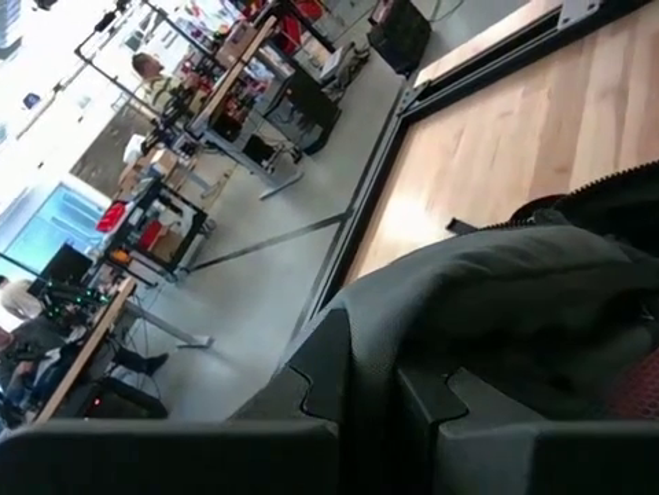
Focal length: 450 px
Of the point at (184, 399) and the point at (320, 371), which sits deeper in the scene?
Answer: point at (184, 399)
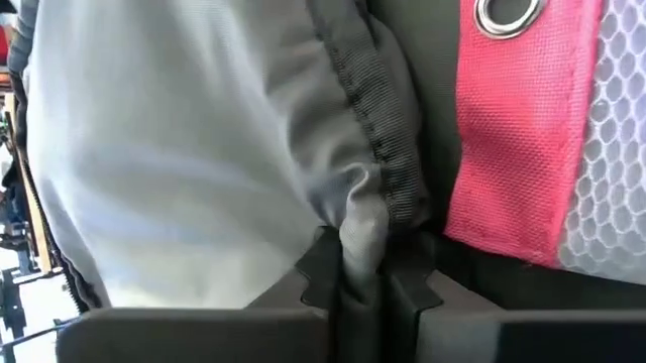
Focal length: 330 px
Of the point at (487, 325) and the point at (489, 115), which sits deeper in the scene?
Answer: point at (489, 115)
